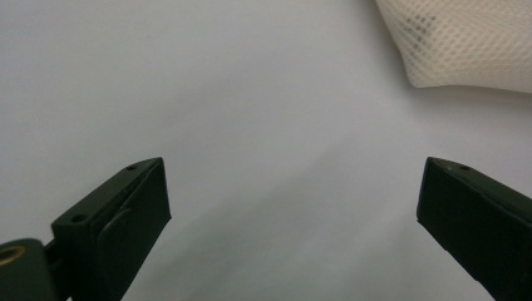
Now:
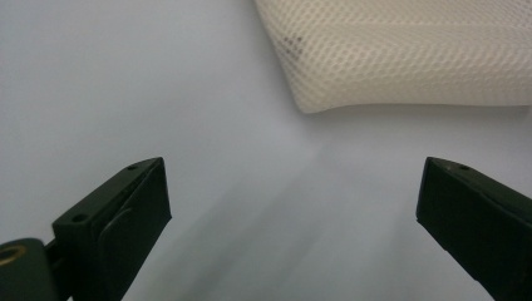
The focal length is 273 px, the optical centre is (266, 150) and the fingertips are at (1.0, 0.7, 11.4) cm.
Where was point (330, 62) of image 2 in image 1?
[453, 41]
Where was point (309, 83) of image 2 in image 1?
[428, 60]
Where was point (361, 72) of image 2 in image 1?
[483, 52]
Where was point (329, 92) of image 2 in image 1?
[447, 69]
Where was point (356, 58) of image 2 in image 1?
[480, 39]
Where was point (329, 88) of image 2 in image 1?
[448, 65]
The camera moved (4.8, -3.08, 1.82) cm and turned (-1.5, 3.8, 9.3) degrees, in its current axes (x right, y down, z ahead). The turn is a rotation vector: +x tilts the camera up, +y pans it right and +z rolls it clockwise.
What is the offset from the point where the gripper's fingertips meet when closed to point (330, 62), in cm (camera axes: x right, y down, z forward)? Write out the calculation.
In image 1: (453, 41)
Lens distortion: small
Without the rotation = (453, 41) rotated by (1.5, -3.8, -9.3) degrees = (410, 10)
Disparity in x = 410 - 330 = 80 px
Pixels from centre = 410 - 266 = 144 px
Depth = (focal length * move right - pixels from centre * move ahead) / disparity = (273 * 4.8 - 144 * 1.82) / 80 = (1310.4 - 262.08) / 80 = 1048.32 / 80 = 13.1 cm
Right of the camera = (x - centre x) * depth / focal length = (330 - 266) * 13.1 / 273 = 3.1 cm
Down from the camera = (y - centre y) * depth / focal length = (62 - 150) * 13.1 / 273 = -4.2 cm
Offset = (right, down, depth) - fingertips = (3.1, -4.2, 13.1) - (1.0, 0.7, 11.4) = (2.1, -4.9, 1.7) cm
If I closed now, would that point be between the fingertips? no
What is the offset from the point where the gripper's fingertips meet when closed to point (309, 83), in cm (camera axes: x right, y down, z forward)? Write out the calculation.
In image 1: (428, 60)
Lens distortion: small
Without the rotation = (428, 60) rotated by (1.5, -3.8, -9.3) degrees = (389, 32)
Disparity in x = 389 - 309 = 80 px
Pixels from centre = 389 - 266 = 123 px
Depth = (focal length * move right - pixels from centre * move ahead) / disparity = (273 * 4.8 - 123 * 1.82) / 80 = (1310.4 - 223.86) / 80 = 1086.54 / 80 = 13.6 cm
Right of the camera = (x - centre x) * depth / focal length = (309 - 266) * 13.6 / 273 = 2.1 cm
Down from the camera = (y - centre y) * depth / focal length = (83 - 150) * 13.6 / 273 = -3.3 cm
Offset = (right, down, depth) - fingertips = (2.1, -3.3, 13.6) - (1.0, 0.7, 11.4) = (1.1, -4.0, 2.2) cm
If I closed now, would that point be between the fingertips? no
